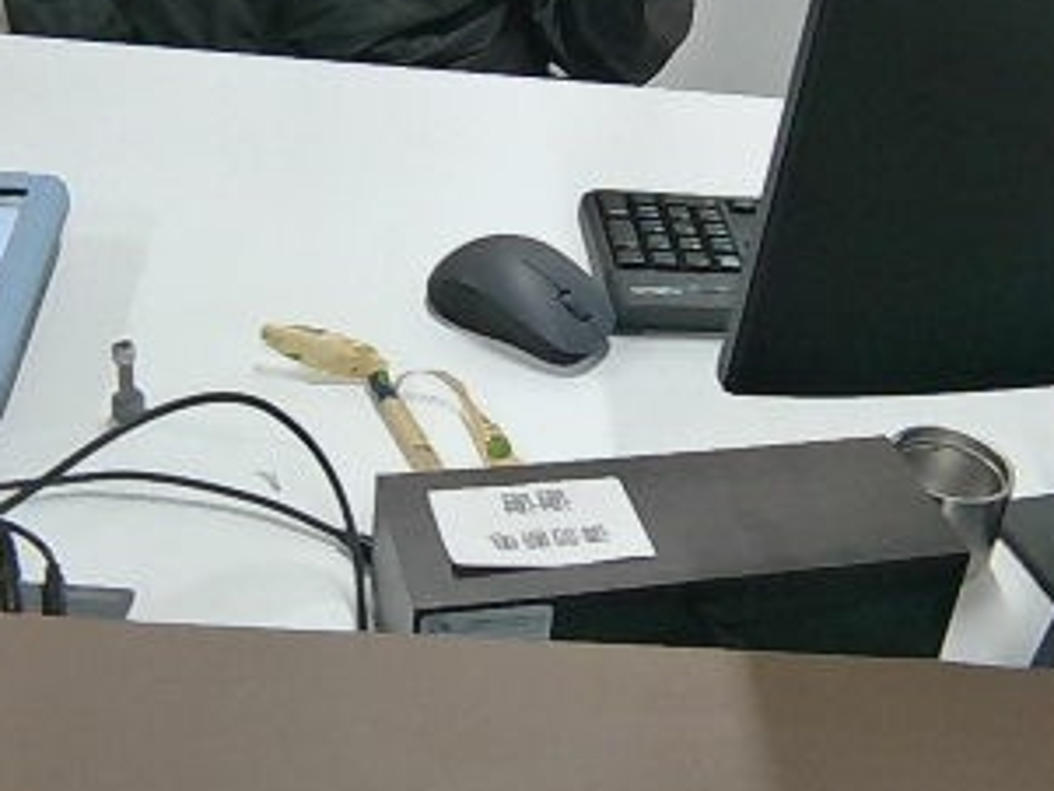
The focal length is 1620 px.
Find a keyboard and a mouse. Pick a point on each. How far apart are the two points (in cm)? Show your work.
Keyboard: at (667, 257), depth ≈ 92.2 cm
Mouse: at (512, 292), depth ≈ 85.4 cm
Difference across the image ≈ 8.9 cm
Depth difference = 92.2 − 85.4 = 6.8 cm
Distance = √(difference across the image² + depth difference²) = √(8.9² + 6.8²) = 11.2 cm
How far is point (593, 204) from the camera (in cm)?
97.2
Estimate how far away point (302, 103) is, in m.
1.083
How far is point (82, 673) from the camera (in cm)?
48.9
